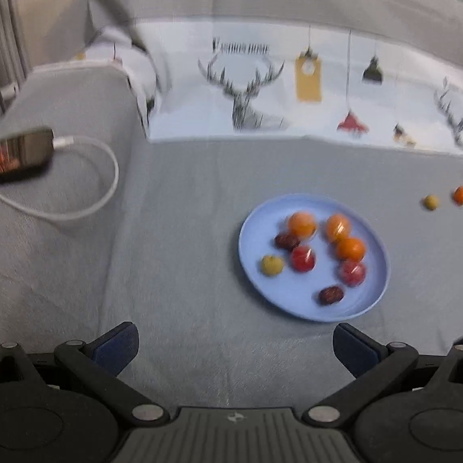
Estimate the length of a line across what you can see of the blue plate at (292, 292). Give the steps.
Real size ≈ 19.8 cm
Opposite edges: (246, 218), (381, 297)
Size in pixels = √((381 − 246)² + (297 − 218)²) = 156 px
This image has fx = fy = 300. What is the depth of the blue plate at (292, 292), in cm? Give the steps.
Distance = focal length × real size ÷ size in pixels = 300 × 19.8 ÷ 156 = 38.1 cm
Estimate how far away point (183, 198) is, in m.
0.440
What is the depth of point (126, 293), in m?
0.333
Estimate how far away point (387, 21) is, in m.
0.488
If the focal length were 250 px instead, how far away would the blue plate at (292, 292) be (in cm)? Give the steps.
Distance = focal length × real size ÷ size in pixels = 250 × 19.8 ÷ 156 = 31.7 cm
